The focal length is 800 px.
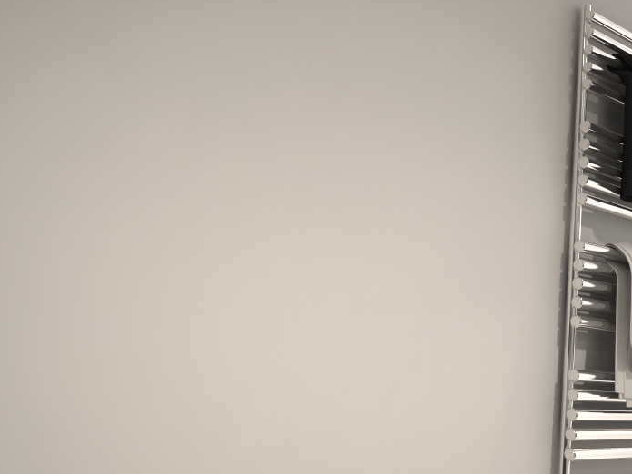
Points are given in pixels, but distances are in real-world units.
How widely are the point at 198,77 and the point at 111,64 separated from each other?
12 centimetres

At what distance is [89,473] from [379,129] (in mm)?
645

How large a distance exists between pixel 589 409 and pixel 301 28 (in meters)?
0.90

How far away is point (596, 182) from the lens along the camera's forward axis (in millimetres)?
1555

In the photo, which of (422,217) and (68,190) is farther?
(422,217)

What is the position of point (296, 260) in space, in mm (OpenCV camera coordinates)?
(-28, 32, 1125)

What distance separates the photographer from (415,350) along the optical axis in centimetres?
128

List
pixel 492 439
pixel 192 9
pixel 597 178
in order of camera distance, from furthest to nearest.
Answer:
pixel 597 178 → pixel 492 439 → pixel 192 9

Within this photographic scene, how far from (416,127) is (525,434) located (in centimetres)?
59

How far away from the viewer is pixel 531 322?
1.49m

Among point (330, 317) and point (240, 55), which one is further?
point (330, 317)

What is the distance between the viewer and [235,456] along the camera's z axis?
41.5 inches

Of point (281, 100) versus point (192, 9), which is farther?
point (281, 100)

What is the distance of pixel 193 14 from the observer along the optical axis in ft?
3.33

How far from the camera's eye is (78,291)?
91 centimetres

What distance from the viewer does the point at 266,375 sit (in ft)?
3.57

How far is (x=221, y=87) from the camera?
1.04m

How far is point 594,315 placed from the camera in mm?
1624

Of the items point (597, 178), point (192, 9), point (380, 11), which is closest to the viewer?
point (192, 9)

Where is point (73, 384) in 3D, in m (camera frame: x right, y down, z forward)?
(-0.27, 0.17, 0.91)

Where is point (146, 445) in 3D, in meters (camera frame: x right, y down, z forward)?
(-0.20, 0.25, 0.97)

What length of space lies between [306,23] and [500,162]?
0.48m

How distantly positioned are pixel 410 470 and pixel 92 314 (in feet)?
1.96
